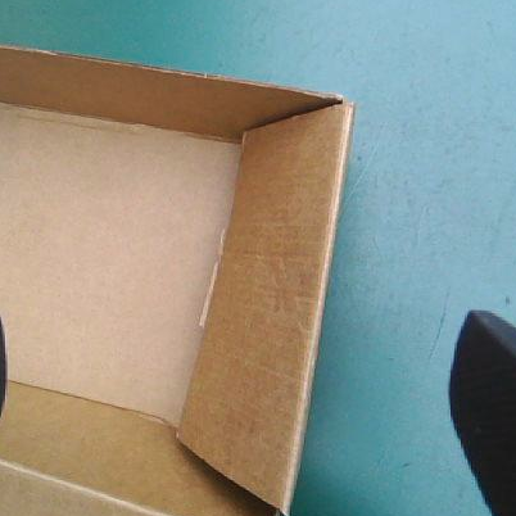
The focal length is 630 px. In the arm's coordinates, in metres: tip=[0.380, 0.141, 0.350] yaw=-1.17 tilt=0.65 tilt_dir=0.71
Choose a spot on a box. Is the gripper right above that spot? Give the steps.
Box: at (140, 215)
Where the gripper would land: (302, 352)
Gap right in the picture ≈ -0.110 m
Gap up in the picture ≈ 0.081 m
Picture right, in the arm's axes = (cos(yaw), sin(yaw)) = (cos(-1.17), sin(-1.17)) = (0.390, -0.921)
Picture up, in the arm's axes = (-sin(yaw), cos(yaw)) = (0.921, 0.390)
Move = gap right * picture right + gap up * picture up = -0.110 * (0.390, -0.921) + 0.081 * (0.921, 0.390) = (0.032, 0.133) m
Goal = tip + move = (0.380, 0.141) + (0.032, 0.133) = (0.412, 0.274) m
Length of the move = sqrt(0.032^2 + 0.133^2) = 0.137 m
Lined up (within 0.02 m)? 0.137 >= 0.02, so no
